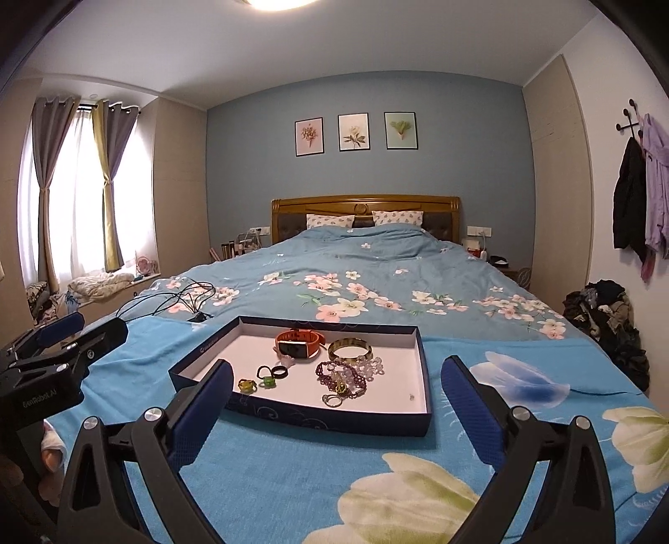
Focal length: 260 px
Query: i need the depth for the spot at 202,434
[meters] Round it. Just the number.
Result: 0.07
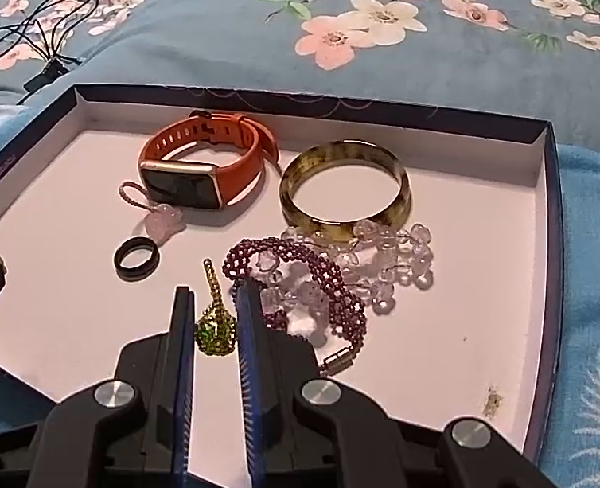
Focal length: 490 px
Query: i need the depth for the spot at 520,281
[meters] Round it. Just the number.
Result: 0.19
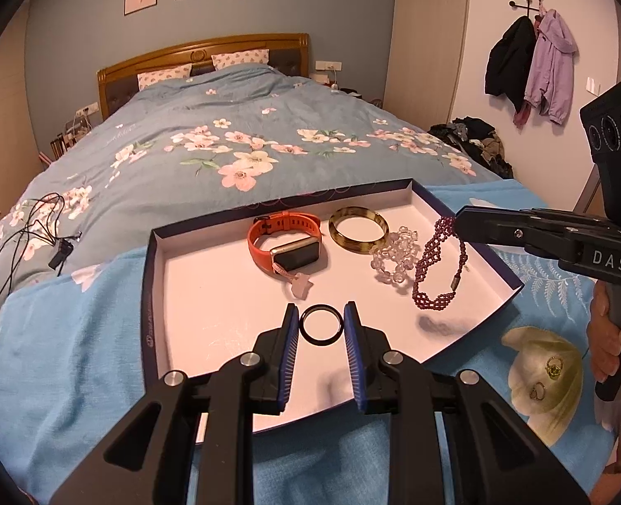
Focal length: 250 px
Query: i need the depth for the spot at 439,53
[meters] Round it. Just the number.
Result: 1.35
